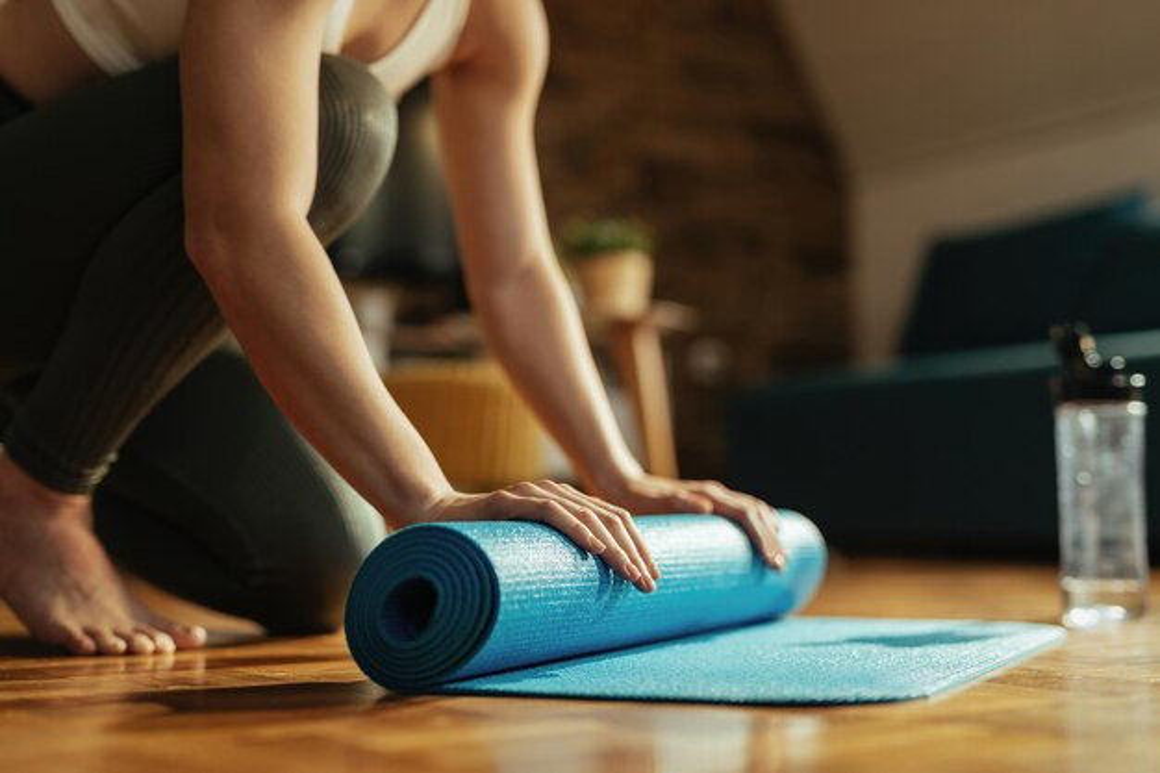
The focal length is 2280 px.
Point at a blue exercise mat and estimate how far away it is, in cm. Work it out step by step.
Position in the image: (636, 634)
Edge pixels: (347, 601), (1059, 640)
Size in the image = sqrt((1059 - 347)^2 + (640 - 601)^2) = 713 px
Actual size ≈ 51.3 cm
Depth = focal length * actual size / size in the image = 2280 * 51.3 / 713 = 164.0 cm
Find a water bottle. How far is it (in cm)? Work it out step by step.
Position in the image: (1099, 484)
Edge pixels: (1081, 325), (1107, 621)
Size in the image = sqrt((1107 - 1081)^2 + (621 - 325)^2) = 297 px
Actual size ≈ 27.1 cm
Depth = focal length * actual size / size in the image = 2280 * 27.1 / 297 = 208.0 cm
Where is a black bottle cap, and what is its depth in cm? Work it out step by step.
Position in the image: (1090, 369)
Edge pixels: (1051, 338), (1142, 399)
Size in the image = sqrt((1142 - 1051)^2 + (399 - 338)^2) = 110 px
Actual size ≈ 9.8 cm
Depth = focal length * actual size / size in the image = 2280 * 9.8 / 110 = 203.1 cm
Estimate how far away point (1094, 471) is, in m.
2.09
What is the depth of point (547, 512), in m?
1.62
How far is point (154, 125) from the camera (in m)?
1.81
